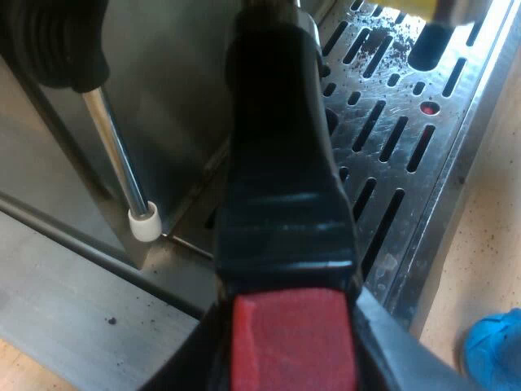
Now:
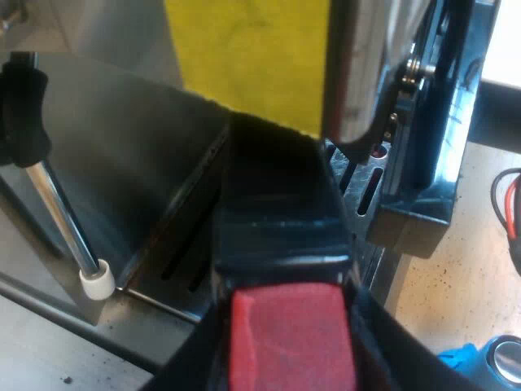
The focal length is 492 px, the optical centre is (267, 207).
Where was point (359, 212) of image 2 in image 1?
[409, 169]
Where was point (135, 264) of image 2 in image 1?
[180, 212]
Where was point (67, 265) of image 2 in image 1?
[115, 206]
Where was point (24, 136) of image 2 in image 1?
[84, 58]
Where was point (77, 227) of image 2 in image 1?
[129, 164]
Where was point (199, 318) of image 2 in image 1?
on the gripper
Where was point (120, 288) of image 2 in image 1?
[165, 235]
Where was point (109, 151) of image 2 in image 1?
[160, 90]
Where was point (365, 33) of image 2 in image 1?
out of view
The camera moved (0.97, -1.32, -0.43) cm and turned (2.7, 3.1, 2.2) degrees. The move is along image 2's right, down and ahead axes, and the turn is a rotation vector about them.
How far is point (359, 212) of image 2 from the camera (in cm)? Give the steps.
In image 1: (409, 169)
Lens distortion: small
With the camera's turn undone = (409, 169) rotated by (-2.7, -3.1, -2.2) degrees = (379, 188)
Disparity in y = 188 - 212 = -24 px
Pixels from centre = 188 - 207 = -19 px
Depth = (focal length * move down - pixels from centre * move ahead) / disparity = (492 * (-1.32) - (-19) * (-0.43)) / (-24) = (-649.44 - 8.17) / (-24) = -657.61 / (-24) = 27.4 cm
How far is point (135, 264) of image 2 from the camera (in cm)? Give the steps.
In image 1: (180, 212)
Lens distortion: small
With the camera's turn undone = (180, 212) rotated by (-2.7, -3.1, -2.2) degrees = (153, 239)
Disparity in y = 239 - 264 = -25 px
Pixels from centre = 239 - 207 = 32 px
Depth = (focal length * move down - pixels from centre * move ahead) / disparity = (492 * (-1.32) - 32 * (-0.43)) / (-25) = (-649.44 - (-13.76)) / (-25) = -635.68 / (-25) = 25.4 cm
